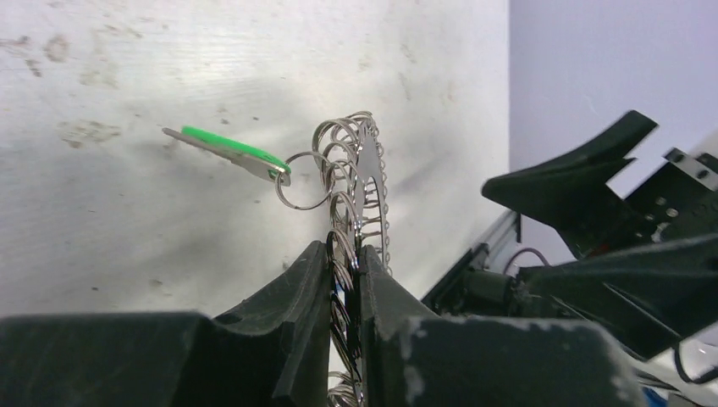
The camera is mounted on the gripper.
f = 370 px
What's the distance from my viewpoint to point (x=192, y=300)? Give it in centimetres. Number only. -> 19.5
Tell me how far into the scene point (x=685, y=382) sits, measured from the camera. Give it in centimetres. Number only. -> 40.3
distance from camera to point (x=463, y=124)? Give it in centimetres. Number only. -> 47.8
From point (x=463, y=124), how far is point (x=192, y=300)? Give it in centimetres. Number only. -> 39.6
I want the one farther from the camera, point (x=199, y=283) or point (x=55, y=308). -> point (x=199, y=283)
